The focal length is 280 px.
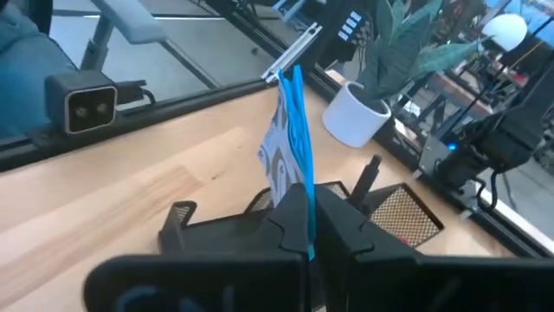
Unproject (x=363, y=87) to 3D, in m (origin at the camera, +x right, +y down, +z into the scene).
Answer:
(0.141, -0.108, 0.453)

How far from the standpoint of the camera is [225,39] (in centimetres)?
227.9

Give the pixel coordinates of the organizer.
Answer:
(381, 204)

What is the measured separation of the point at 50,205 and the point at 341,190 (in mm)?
276

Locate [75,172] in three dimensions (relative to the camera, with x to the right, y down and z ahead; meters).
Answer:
(-0.171, 0.014, 0.239)

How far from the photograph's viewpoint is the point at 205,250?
0.794 feet

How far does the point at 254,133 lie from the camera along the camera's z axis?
15.58 inches

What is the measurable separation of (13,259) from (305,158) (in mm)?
204

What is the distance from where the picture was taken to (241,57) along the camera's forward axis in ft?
7.144

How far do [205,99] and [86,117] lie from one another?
16.8 centimetres

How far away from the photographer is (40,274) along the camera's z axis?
7.10 inches

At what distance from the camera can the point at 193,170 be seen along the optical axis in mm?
302

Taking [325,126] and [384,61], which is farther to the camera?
[325,126]

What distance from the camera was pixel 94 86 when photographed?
0.239 m

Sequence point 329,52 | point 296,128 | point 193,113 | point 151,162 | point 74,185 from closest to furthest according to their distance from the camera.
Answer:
point 296,128
point 74,185
point 151,162
point 193,113
point 329,52

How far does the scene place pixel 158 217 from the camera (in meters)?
0.245

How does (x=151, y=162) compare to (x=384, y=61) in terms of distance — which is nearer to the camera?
(x=151, y=162)

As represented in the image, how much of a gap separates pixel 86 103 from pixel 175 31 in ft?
6.651
